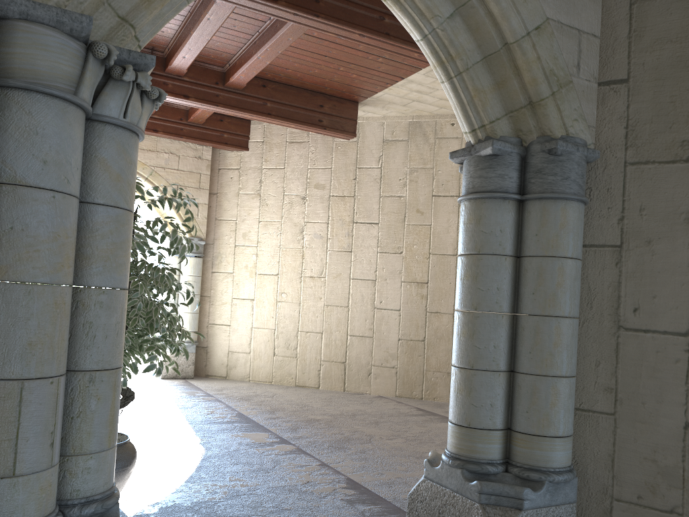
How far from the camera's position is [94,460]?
65.7 inches

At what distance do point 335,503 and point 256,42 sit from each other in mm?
3912

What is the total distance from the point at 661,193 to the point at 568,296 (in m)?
0.55

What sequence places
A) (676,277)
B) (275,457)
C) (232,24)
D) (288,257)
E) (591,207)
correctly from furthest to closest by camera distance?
1. (288,257)
2. (232,24)
3. (275,457)
4. (591,207)
5. (676,277)

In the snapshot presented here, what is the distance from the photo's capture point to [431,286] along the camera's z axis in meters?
6.93

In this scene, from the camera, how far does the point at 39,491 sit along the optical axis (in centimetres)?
147

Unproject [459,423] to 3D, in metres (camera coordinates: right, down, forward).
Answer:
(0.46, 0.55, 2.42)

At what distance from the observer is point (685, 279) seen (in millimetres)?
2293

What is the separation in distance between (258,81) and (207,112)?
1002mm

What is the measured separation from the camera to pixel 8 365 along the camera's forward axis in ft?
4.64

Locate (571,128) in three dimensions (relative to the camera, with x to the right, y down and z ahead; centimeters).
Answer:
(90, -63, 237)

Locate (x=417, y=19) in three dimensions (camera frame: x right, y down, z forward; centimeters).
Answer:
(28, -102, 227)

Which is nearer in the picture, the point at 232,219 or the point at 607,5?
the point at 607,5

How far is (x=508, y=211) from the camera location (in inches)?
94.3

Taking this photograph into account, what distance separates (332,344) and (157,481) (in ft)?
13.2

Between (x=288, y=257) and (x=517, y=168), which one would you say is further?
(x=288, y=257)

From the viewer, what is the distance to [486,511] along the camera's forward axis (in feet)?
7.34

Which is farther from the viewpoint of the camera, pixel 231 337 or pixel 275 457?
pixel 231 337

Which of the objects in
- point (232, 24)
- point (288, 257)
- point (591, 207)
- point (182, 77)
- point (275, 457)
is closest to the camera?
point (591, 207)

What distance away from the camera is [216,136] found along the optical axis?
7463 millimetres

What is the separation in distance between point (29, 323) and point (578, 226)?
6.37ft

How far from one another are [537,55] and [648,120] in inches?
21.2

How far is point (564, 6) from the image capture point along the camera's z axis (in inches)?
92.6
